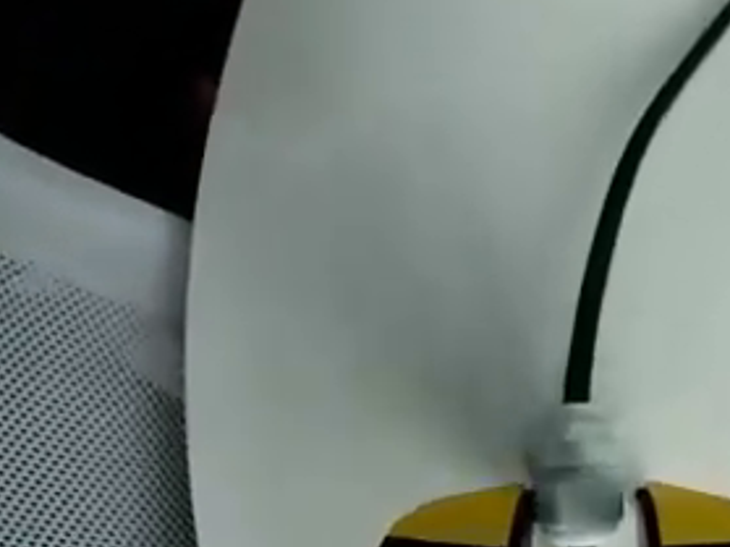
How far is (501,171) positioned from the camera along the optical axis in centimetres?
17.3

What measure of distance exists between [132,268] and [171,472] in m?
0.089

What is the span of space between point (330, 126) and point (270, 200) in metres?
0.038

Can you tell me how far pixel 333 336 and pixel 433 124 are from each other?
0.275 ft

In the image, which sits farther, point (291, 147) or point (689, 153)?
point (291, 147)

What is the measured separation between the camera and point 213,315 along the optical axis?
8.11 inches

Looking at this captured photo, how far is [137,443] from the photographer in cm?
20.9

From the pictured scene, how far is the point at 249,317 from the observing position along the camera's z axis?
0.645ft

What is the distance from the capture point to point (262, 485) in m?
0.165

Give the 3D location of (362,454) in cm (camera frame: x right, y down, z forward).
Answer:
(-0.3, 5.1, 15.4)

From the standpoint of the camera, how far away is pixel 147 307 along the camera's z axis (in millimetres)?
238

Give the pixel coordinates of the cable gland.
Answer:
[584, 475]

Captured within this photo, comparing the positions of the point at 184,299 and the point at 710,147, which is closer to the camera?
the point at 710,147

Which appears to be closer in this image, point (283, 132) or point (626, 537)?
point (626, 537)

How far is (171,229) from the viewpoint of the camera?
257mm

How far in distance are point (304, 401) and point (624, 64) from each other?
0.157 meters

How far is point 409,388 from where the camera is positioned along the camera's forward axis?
0.509ft

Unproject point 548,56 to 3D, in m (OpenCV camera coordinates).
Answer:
(0.065, -0.081, 0.187)
